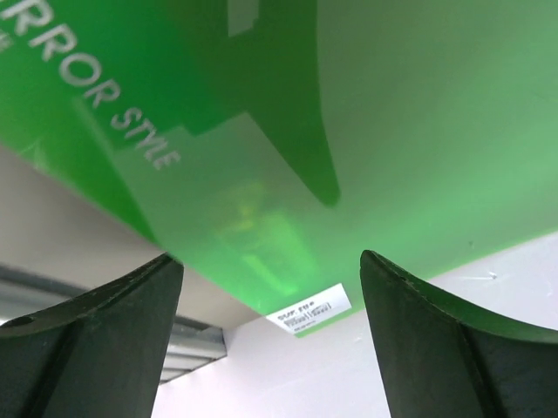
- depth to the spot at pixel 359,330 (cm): 29.8
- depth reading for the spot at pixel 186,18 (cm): 6.9
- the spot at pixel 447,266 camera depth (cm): 27.3
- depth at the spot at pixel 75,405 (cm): 7.1
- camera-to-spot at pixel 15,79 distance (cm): 6.7
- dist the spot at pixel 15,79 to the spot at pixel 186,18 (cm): 3.6
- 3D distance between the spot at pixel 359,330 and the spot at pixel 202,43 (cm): 27.8
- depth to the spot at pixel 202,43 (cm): 7.4
